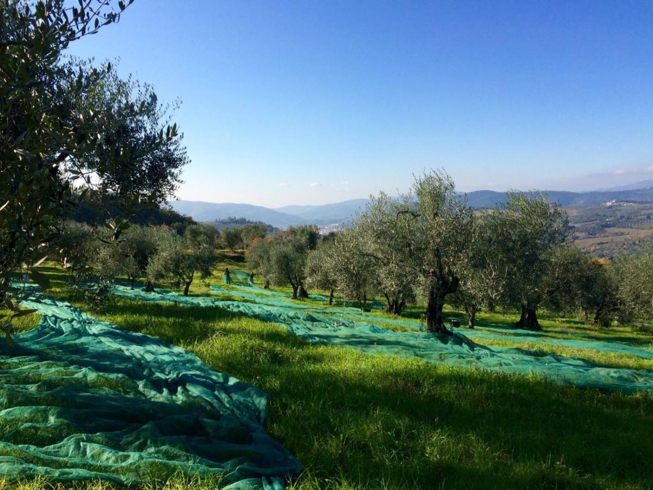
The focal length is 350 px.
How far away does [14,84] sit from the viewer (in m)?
3.19

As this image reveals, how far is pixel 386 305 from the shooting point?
40.8 meters

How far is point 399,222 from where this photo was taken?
16.9m

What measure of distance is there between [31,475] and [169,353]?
4.74m

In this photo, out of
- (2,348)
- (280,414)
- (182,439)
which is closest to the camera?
(182,439)

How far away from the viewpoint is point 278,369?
7.87 meters

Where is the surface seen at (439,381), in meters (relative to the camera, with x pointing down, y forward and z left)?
(2.96, 7.52, -2.44)

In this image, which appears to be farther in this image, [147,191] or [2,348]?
[147,191]

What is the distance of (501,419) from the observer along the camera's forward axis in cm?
604

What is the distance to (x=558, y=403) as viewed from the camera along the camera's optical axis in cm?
692

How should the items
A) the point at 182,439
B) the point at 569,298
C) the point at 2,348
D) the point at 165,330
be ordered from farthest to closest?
the point at 569,298, the point at 165,330, the point at 2,348, the point at 182,439

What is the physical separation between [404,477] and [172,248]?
31029mm

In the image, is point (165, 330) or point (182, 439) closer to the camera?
point (182, 439)

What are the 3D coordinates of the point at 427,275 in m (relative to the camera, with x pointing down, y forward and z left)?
(1.43, 16.22, -4.71)

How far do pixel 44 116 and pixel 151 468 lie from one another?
13.2 feet

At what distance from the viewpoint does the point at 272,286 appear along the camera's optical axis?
6025 cm

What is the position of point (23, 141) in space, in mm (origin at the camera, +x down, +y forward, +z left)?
(-1066, 3592, 3135)

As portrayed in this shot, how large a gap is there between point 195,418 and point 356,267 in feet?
55.8

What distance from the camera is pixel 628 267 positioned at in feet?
122

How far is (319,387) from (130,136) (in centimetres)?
1114

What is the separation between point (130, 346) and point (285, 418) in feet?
18.4

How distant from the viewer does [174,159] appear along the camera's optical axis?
15484mm

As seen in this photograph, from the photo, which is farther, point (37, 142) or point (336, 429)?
point (336, 429)
